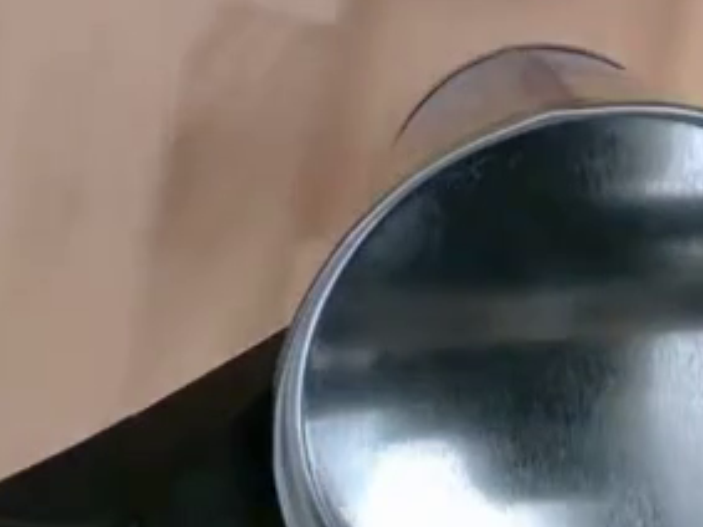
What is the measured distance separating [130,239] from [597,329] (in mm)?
238

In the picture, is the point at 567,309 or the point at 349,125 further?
the point at 349,125

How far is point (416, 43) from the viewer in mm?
304

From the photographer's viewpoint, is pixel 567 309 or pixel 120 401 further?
pixel 120 401

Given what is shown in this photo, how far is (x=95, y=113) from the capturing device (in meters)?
0.295

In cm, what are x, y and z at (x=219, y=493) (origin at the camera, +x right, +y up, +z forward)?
(-1.1, -2.0, 7.6)

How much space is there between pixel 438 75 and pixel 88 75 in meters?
0.122

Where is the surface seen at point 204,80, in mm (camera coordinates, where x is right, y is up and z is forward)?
(-50, 65, 297)

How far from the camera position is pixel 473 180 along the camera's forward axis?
84 millimetres

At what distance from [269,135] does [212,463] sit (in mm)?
238

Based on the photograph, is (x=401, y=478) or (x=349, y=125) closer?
(x=401, y=478)

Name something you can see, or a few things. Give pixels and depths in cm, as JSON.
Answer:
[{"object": "peach can", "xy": [614, 403], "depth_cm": 9.1}]

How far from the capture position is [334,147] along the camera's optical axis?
30.6cm

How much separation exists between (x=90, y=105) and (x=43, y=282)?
0.204 feet

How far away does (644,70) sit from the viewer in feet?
1.039

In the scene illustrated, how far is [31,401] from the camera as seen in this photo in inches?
12.08

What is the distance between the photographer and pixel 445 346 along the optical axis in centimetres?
9.0

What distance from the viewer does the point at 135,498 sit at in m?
0.066
